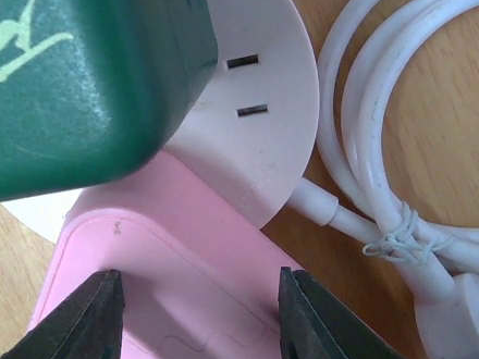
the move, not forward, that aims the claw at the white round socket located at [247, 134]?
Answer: 0.012 m to the right / 0.027 m up
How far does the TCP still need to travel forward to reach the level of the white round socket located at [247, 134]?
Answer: 0.027 m
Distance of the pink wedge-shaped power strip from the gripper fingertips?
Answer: 0.006 m
